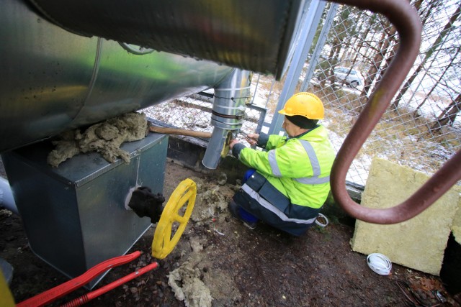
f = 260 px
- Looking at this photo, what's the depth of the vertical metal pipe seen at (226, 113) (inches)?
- Somewhere near 61 inches.
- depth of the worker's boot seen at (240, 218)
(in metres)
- Close to 1.91 metres.
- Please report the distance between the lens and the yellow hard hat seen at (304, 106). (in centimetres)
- That's 157 centimetres.
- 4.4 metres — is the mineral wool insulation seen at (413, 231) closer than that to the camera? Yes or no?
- yes
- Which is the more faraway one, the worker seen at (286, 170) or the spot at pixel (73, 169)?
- That would be the worker seen at (286, 170).
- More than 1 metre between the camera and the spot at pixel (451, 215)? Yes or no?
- yes
